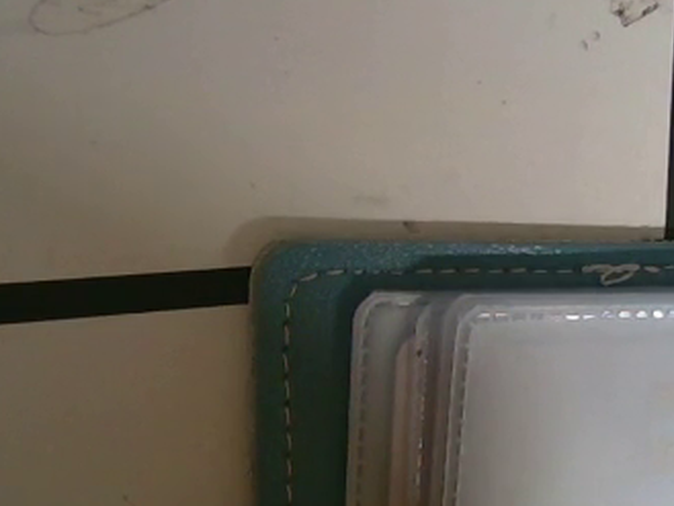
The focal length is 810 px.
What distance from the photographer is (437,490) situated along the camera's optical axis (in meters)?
0.088

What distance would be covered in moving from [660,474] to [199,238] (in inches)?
2.40

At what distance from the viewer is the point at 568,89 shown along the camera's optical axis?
94 mm

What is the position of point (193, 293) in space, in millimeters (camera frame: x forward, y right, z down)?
(87, -15, 4)

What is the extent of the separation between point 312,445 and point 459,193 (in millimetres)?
33

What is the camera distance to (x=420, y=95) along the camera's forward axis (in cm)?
9.0

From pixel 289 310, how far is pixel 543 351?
0.028 m

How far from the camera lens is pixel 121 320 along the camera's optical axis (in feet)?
0.280

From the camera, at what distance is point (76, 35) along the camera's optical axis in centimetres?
8.1

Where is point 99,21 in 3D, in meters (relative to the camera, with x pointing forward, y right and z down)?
(0.082, -0.022, -0.021)

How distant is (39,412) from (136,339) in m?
0.012

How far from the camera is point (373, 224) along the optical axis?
0.091 meters

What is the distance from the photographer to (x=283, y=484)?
89 millimetres

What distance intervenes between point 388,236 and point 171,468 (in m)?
0.035

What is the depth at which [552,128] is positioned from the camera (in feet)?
0.310

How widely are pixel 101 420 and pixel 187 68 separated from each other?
0.120 feet

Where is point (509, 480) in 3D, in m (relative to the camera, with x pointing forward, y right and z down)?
(0.089, 0.020, 0.026)

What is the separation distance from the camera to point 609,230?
3.87 inches
